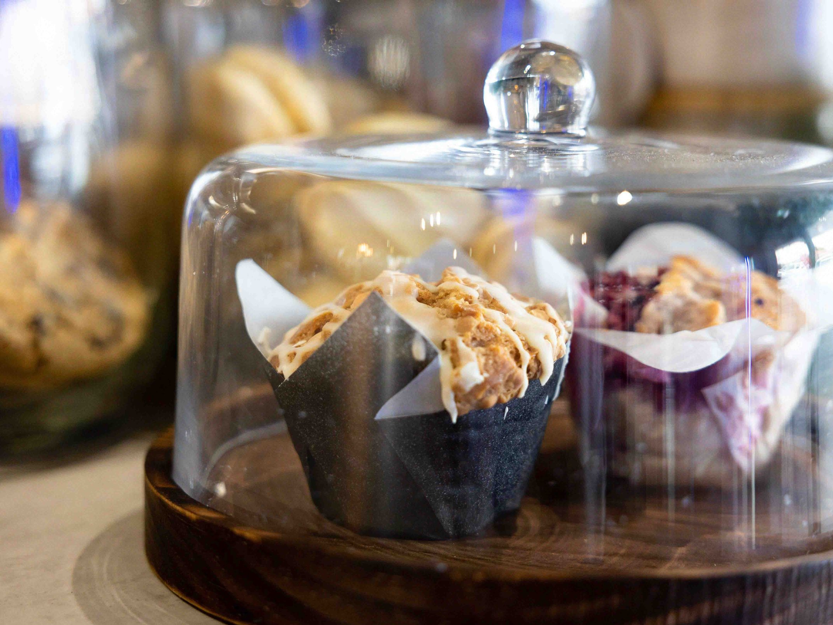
Input: Quick check: the muffin in paper wrapper at pixel (x=397, y=424) wider than 160 millimeters? Reply YES or NO.
Output: NO.
Input: What's the depth of the muffin with icing drizzle at pixel (x=458, y=331) in this frame?
Output: 411 millimeters.
Input: distance from the glass cloche at pixel (x=543, y=338) to the muffin in paper wrapper at pixel (x=397, y=424)?
Output: 49 millimeters.
Input: What is the distance between the camera and the muffin in paper wrapper at pixel (x=397, y=424)?
Output: 413 millimeters.
